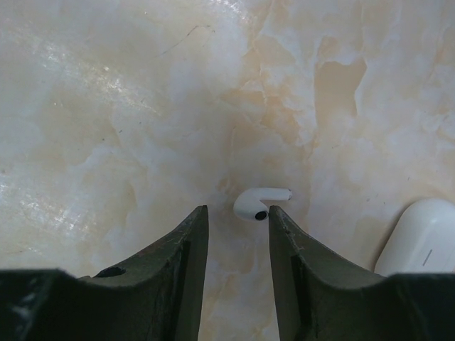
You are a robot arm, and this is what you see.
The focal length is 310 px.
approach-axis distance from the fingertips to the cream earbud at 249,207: 0.01 metres.
